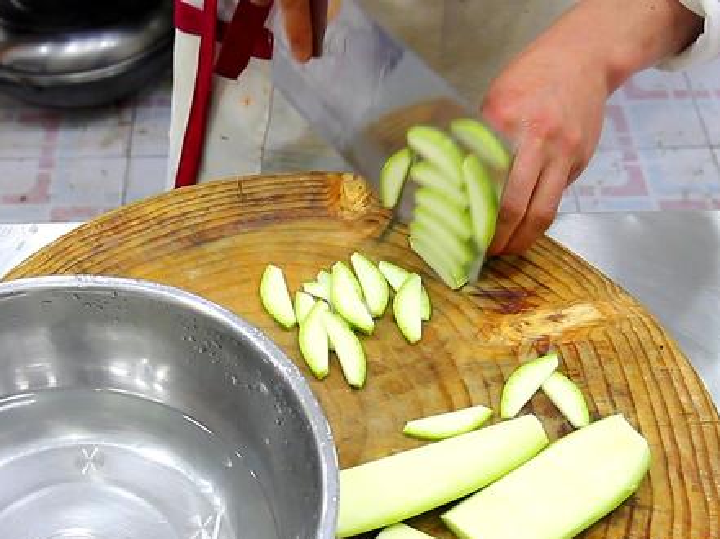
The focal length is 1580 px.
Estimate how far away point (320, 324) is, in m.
1.015
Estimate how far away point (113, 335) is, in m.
0.950
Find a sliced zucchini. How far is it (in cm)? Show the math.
Location: (433, 474)
Endpoints: (340, 510), (542, 432)
Size in pixels = sqrt((542 - 340)^2 + (510 - 432)^2) = 217 px
Real size: about 13.0 cm
Distance = focal length * real size / size in pixels = 1580 * 13.0 / 217 = 94.7 cm
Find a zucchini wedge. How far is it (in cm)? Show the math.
Location: (276, 296)
Endpoints: (266, 267), (288, 327)
Size in pixels = sqrt((288 - 266)^2 + (327 - 267)^2) = 64 px
Real size: about 4.2 cm
Distance = focal length * real size / size in pixels = 1580 * 4.2 / 64 = 103.7 cm
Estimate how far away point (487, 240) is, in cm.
101.0
